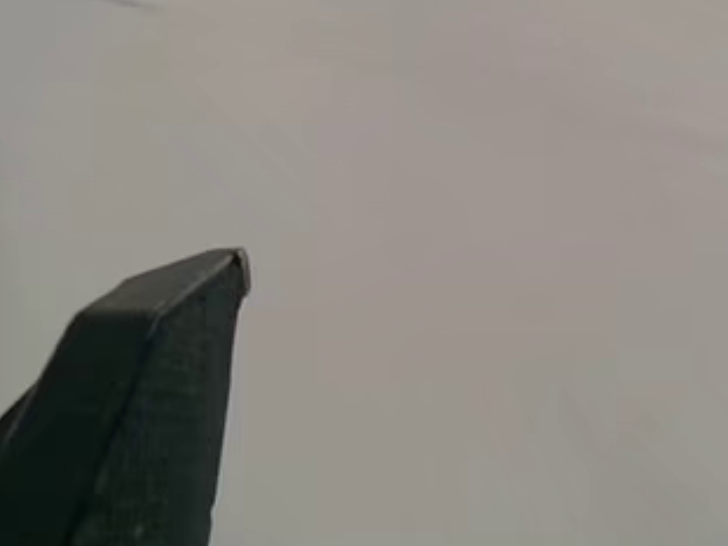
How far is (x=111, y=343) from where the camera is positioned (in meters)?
0.074

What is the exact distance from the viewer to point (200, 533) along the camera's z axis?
0.087 meters

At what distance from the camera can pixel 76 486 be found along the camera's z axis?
63 mm

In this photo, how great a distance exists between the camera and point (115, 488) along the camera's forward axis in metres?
0.066

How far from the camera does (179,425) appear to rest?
8.0 cm
